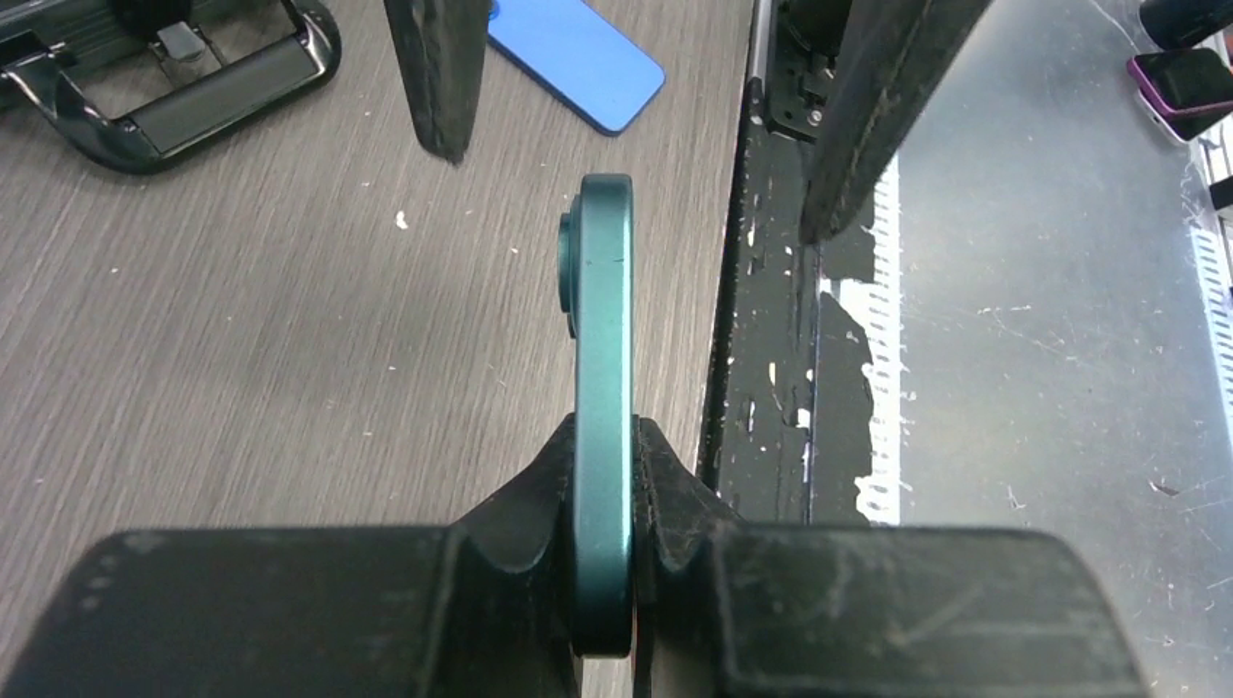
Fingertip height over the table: 18.6 cm
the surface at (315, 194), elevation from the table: 0.0 cm
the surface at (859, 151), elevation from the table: 26.1 cm
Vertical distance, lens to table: 32.7 cm
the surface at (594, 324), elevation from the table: 24.8 cm
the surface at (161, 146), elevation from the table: 2.0 cm
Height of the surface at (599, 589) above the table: 24.7 cm
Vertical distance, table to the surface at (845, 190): 25.5 cm
